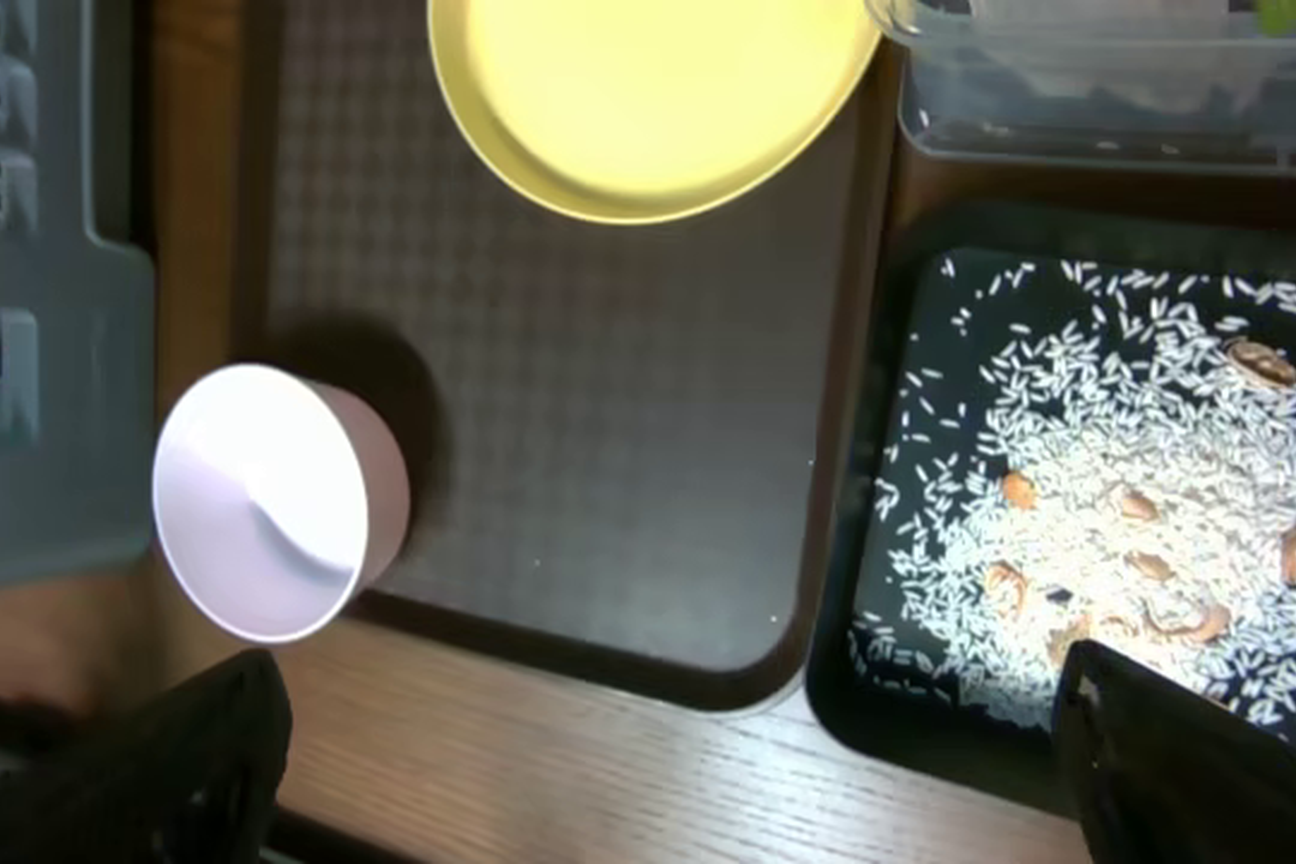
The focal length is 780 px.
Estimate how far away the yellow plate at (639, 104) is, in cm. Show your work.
True size ≈ 15.3 cm
Edges: (452, 111), (836, 111)
Size in pixels = 836 - 452 = 384 px
Depth = focal length × true size / size in pixels = 780 × 15.3 / 384 = 31.1 cm
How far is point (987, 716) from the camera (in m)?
0.282
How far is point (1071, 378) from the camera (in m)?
0.266
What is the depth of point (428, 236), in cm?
34.6
